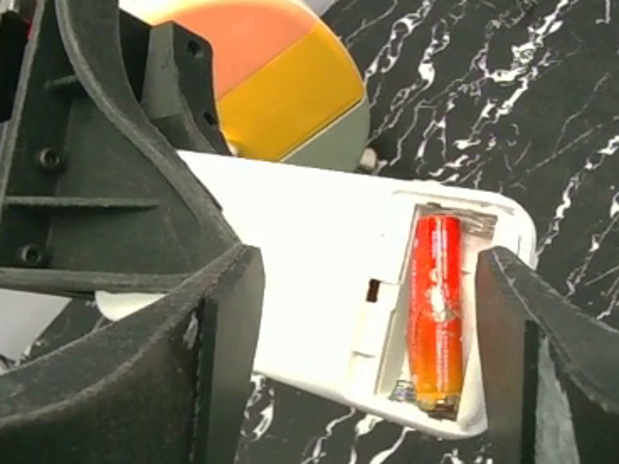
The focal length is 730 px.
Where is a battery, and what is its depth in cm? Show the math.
Location: (434, 315)
Endpoints: (435, 214), (435, 417)
Apparent size = 417 - 214 = 203 px
True size ≈ 4.5 cm
Depth = focal length · true size / apparent size = 730 · 4.5 / 203 = 16.2 cm
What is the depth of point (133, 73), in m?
0.26
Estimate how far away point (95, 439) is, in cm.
6.9
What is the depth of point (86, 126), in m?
0.22
